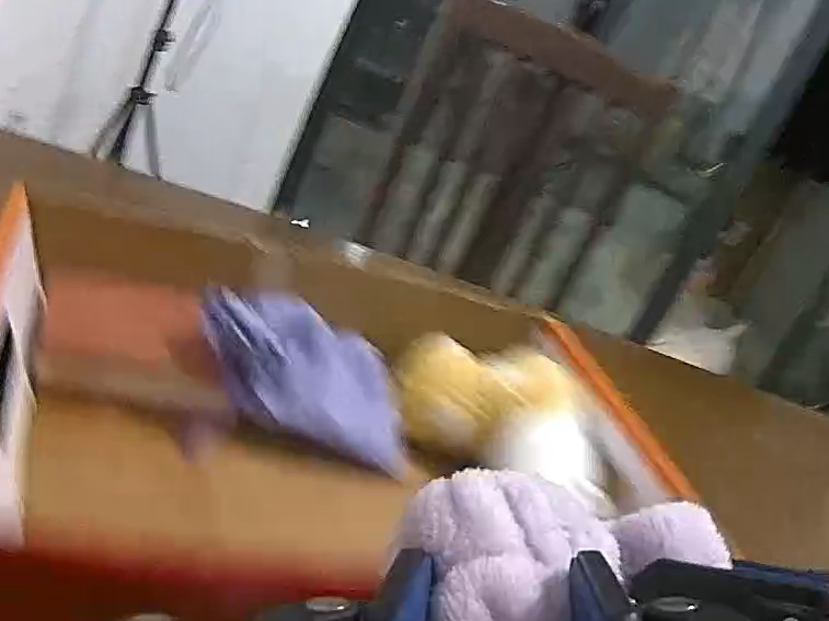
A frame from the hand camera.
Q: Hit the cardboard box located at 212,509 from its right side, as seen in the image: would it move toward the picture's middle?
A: no
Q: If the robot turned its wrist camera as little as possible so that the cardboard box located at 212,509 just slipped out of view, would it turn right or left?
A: right
